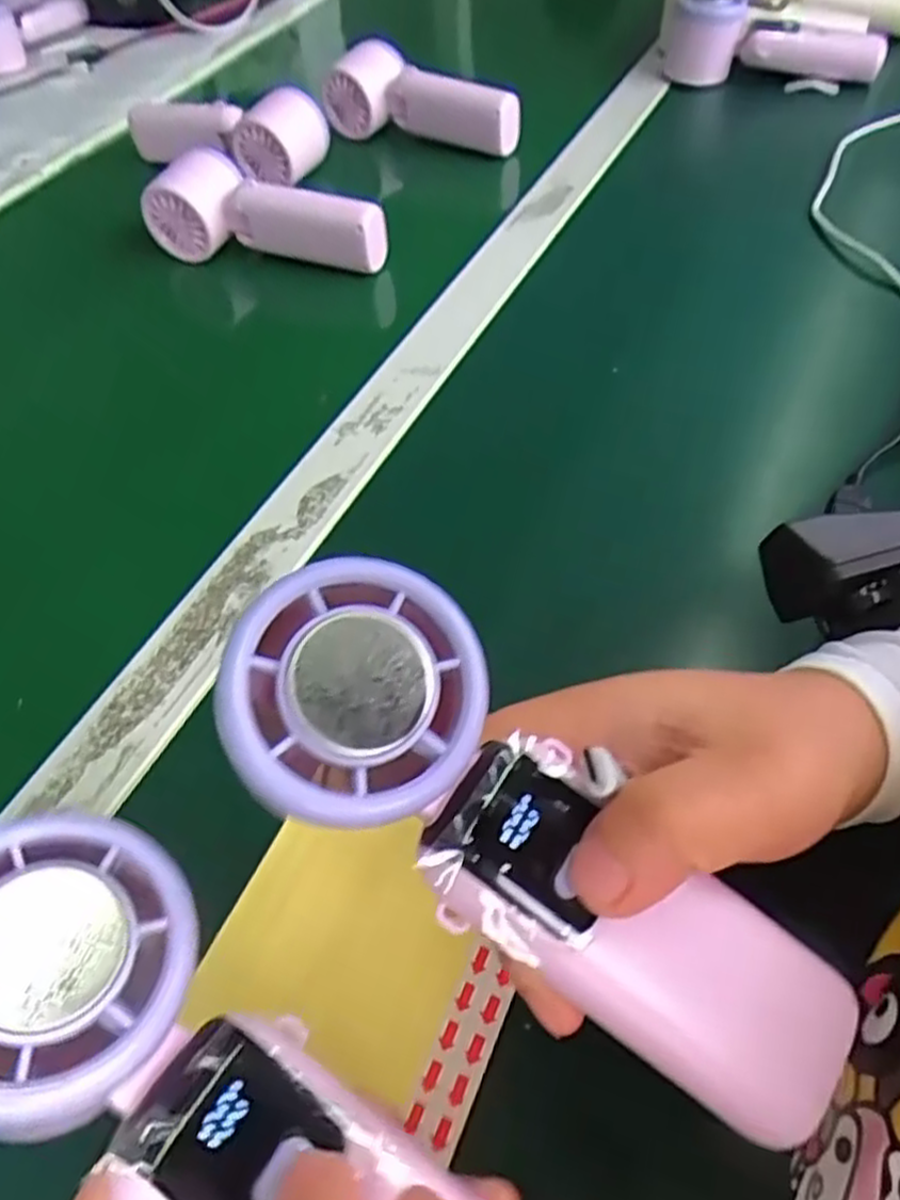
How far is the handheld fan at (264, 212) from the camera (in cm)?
53.9
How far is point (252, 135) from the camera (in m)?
0.607
